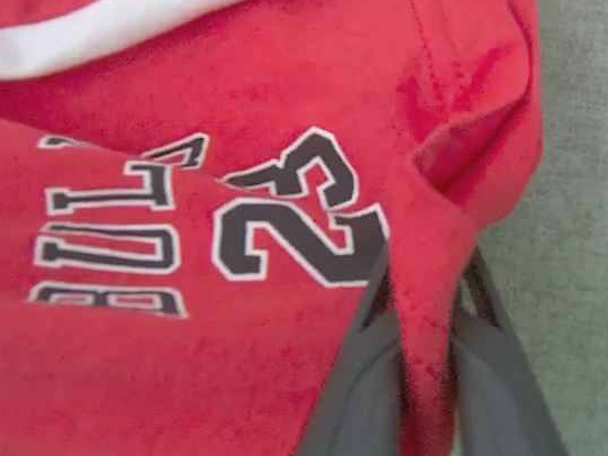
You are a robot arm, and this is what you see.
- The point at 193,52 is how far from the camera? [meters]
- roughly 0.143 m
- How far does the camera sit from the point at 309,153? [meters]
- roughly 0.125 m
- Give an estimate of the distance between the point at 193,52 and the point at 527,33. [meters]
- roughly 0.080 m
